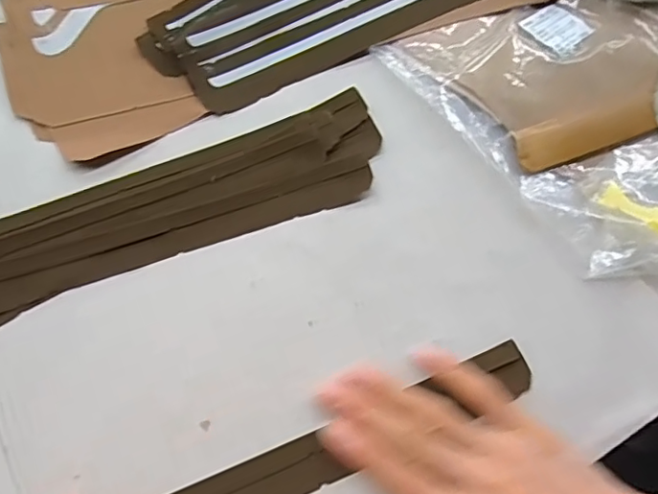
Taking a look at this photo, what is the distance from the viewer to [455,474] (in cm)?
29.1

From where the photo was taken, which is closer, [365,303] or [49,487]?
[49,487]

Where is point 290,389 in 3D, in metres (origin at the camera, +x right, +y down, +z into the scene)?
(-0.021, 0.076, 0.312)

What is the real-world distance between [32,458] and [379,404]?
18.1 cm

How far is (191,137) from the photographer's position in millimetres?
369

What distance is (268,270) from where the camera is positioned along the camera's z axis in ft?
1.118

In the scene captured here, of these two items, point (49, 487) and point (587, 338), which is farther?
point (587, 338)

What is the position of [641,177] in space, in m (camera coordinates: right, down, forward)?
(0.209, -0.047, 0.390)

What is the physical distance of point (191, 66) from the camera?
379 millimetres

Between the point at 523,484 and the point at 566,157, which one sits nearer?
the point at 523,484

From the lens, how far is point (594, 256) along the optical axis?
0.360 m

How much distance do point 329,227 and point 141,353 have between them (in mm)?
132

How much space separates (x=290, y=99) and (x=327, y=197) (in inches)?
3.18

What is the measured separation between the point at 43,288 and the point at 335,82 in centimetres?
23.4

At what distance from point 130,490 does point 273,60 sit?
0.286 metres

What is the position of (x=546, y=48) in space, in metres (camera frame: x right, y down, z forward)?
(0.157, -0.144, 0.408)

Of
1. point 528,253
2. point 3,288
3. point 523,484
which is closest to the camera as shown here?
point 523,484

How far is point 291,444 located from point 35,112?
26.5 cm

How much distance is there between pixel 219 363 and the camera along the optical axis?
0.319 meters

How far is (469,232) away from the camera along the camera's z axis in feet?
1.179

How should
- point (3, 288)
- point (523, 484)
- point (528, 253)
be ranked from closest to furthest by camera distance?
1. point (523, 484)
2. point (3, 288)
3. point (528, 253)

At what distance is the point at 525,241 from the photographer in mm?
361

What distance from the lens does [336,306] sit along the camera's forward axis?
33.5 centimetres
